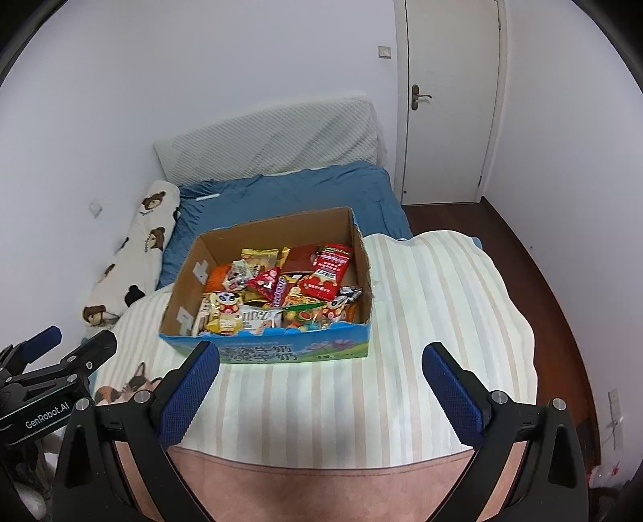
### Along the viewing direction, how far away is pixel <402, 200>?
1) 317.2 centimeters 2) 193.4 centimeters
2

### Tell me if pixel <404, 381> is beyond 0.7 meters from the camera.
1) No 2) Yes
1

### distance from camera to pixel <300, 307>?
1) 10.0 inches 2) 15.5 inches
2

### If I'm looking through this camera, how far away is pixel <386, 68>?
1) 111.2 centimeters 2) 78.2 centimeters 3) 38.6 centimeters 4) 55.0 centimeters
1

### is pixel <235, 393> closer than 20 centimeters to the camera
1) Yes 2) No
2

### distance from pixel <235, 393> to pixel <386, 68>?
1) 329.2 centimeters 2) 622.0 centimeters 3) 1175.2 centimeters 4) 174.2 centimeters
4

